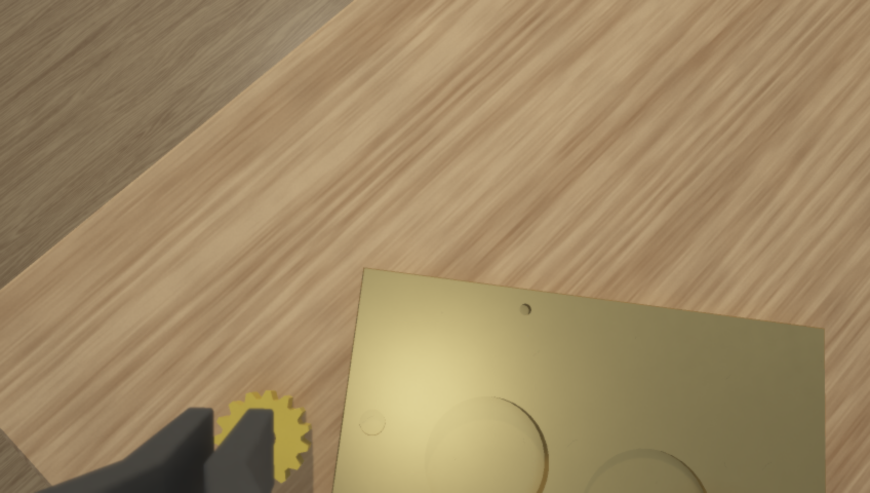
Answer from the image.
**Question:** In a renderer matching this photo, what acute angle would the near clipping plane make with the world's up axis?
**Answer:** 77°

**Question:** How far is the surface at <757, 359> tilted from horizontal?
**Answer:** 0°

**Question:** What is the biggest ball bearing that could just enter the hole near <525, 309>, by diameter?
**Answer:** 0.005 m

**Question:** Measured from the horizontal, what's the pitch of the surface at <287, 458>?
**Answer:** 0°

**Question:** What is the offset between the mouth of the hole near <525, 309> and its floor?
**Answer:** 0.004 m

